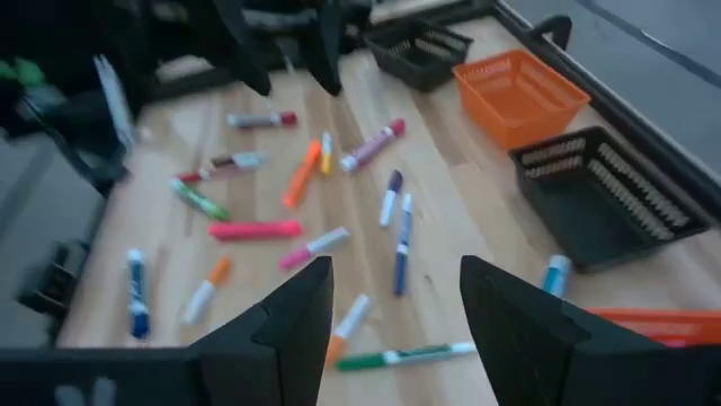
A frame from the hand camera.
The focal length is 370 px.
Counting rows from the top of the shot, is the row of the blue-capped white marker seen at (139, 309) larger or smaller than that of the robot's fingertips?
The row number is larger for the blue-capped white marker seen at (139, 309).

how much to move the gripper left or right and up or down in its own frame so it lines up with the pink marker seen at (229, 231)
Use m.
Move the gripper 0.177m to the left and 0.137m down.

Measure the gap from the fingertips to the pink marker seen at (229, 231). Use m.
About 0.393m.

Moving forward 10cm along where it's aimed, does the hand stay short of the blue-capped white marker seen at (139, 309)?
Yes.

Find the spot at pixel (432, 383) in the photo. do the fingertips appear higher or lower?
The fingertips are higher in the photo.

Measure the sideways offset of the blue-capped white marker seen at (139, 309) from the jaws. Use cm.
26.2cm to the left or so.

